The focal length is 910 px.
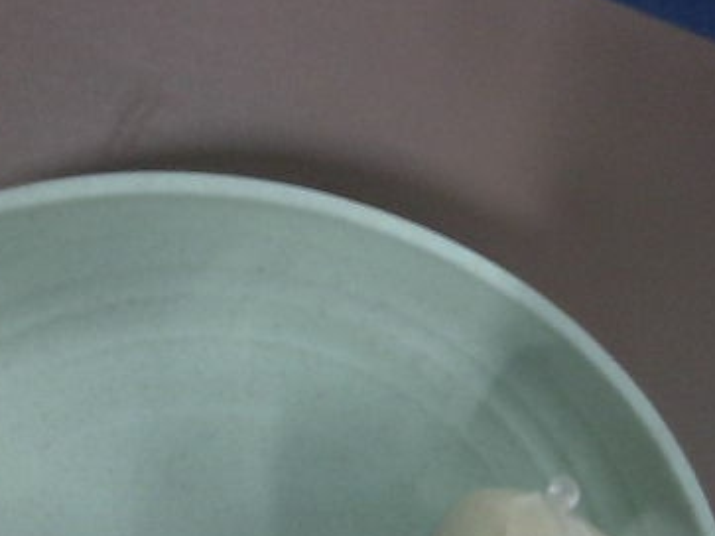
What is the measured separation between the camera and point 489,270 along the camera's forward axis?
14.7 cm

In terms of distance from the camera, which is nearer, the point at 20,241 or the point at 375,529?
the point at 20,241

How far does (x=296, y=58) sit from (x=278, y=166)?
0.019m

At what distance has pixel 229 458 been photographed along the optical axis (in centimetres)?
17.5

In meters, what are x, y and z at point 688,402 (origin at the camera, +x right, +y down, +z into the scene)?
(0.067, 0.027, 0.177)

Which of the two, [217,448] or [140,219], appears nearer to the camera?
[140,219]

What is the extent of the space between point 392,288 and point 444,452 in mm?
36

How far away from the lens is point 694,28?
168 mm

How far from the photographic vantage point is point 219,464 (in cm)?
17.5

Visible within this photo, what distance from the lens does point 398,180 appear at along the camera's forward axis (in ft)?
0.560

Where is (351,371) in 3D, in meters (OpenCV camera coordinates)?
(-0.001, 0.020, 0.172)

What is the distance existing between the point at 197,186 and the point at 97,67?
0.125 feet

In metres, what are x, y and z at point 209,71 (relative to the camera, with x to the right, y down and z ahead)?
(-0.026, -0.035, 0.168)

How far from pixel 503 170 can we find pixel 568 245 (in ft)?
0.063

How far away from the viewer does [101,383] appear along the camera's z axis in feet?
0.565

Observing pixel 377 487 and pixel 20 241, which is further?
pixel 377 487

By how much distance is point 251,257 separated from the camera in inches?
6.38

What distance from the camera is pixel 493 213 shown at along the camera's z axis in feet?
0.564

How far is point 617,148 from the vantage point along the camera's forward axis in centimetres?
17.1

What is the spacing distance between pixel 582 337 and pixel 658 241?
0.118 feet

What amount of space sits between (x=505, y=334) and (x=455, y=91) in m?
0.046
